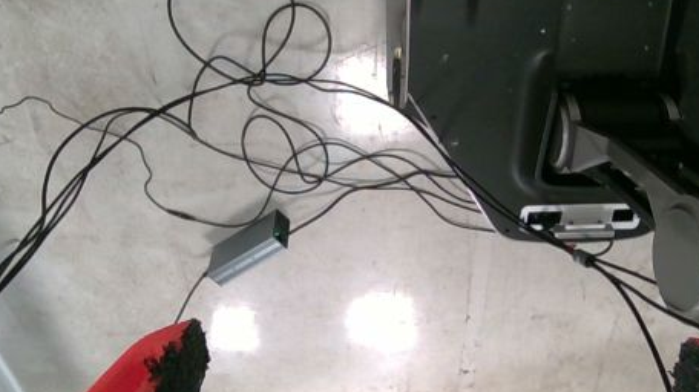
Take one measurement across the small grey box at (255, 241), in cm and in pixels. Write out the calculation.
Real span ≈ 23.1 cm
Endpoints: (206, 271), (289, 222)
Span in pixels = √((289 - 206)² + (271 - 222)²) = 96 px
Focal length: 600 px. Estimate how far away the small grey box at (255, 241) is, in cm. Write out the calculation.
Depth = focal length × real span / span in pixels = 600 × 23.1 / 96 = 144.4 cm
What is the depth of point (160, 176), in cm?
135.5
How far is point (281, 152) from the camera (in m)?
1.327
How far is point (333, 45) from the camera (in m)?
1.171
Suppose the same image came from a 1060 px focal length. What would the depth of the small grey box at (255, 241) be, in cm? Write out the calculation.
Depth = focal length × real span / span in pixels = 1060 × 23.1 / 96 = 255.1 cm
